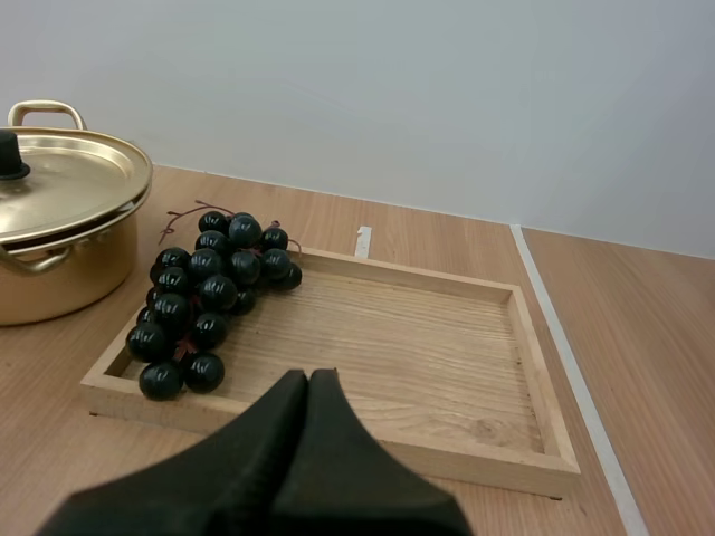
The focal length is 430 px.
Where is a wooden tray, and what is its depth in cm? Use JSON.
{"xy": [436, 352], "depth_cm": 29.7}
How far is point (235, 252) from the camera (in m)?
0.270
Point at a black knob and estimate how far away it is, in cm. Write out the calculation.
Position in the image: (13, 168)
Endpoints: (15, 133), (15, 179)
Apparent size = 179 - 133 = 46 px
Physical size ≈ 2.8 cm
Depth = focal length * physical size / apparent size = 430 * 2.8 / 46 = 26.2 cm
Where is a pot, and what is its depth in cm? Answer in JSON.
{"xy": [75, 184], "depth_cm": 28.3}
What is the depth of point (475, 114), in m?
0.420
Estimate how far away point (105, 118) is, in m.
0.459
